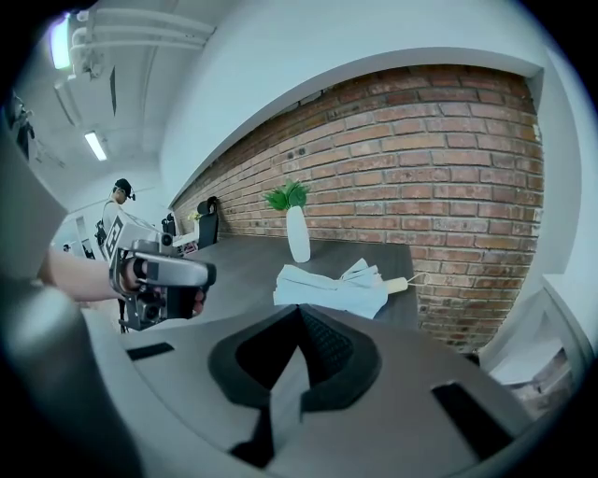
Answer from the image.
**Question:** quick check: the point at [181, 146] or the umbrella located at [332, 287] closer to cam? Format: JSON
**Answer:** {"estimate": "umbrella located at [332, 287]"}

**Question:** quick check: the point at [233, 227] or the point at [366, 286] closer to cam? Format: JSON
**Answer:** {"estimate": "point at [366, 286]"}

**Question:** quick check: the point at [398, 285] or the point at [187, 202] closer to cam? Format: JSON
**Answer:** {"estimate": "point at [398, 285]"}

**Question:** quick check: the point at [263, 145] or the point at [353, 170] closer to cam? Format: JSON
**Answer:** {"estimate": "point at [353, 170]"}

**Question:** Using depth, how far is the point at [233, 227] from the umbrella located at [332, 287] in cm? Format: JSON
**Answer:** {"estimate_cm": 118.1}

